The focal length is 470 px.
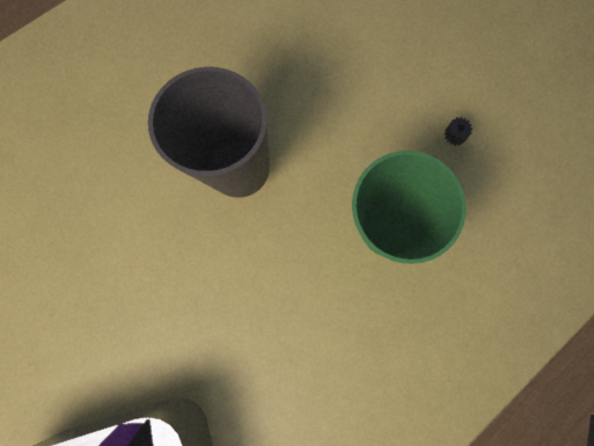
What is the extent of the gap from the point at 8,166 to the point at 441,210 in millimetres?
355

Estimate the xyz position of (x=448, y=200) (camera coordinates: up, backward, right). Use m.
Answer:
(0.016, -0.333, 0.112)

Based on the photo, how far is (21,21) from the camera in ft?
4.251

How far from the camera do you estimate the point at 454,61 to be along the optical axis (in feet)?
1.384

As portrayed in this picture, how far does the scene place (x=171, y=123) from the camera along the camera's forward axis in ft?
1.098

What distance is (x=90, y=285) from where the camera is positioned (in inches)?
16.10

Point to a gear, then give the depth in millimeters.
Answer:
(457, 131), 392 millimeters

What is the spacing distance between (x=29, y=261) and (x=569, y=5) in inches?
21.13

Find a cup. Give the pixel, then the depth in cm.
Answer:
[409,206], 39.8 cm

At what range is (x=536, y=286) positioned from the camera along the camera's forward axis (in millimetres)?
384

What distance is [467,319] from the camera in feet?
1.259

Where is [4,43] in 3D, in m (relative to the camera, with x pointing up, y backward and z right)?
(0.156, -0.448, -0.248)

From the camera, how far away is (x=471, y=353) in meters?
0.379

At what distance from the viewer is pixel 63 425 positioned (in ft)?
1.289
